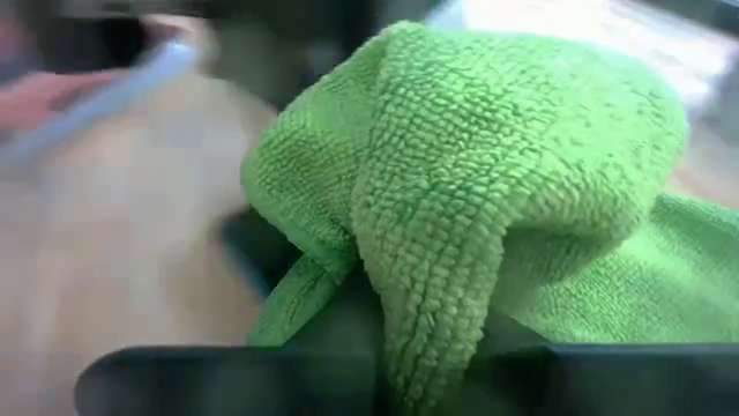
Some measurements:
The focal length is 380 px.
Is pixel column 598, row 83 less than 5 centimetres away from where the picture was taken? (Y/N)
N.
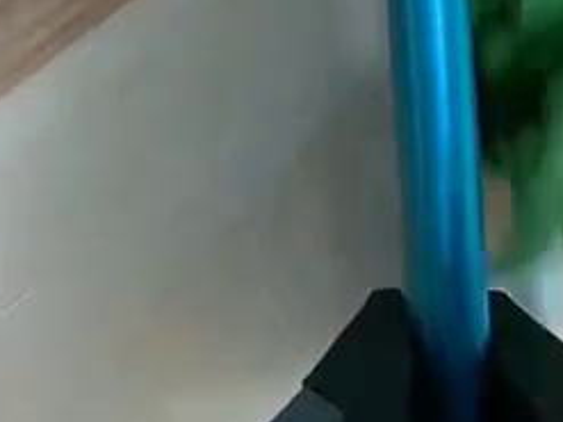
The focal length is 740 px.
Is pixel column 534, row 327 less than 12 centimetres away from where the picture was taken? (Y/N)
Y.
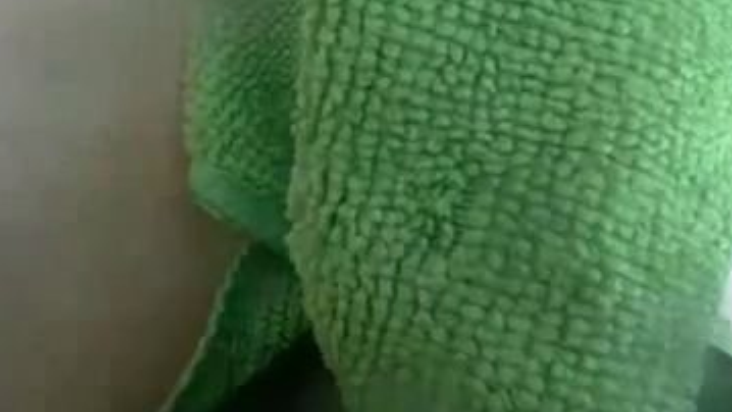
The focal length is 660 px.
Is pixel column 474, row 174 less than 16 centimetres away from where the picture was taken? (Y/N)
Y.
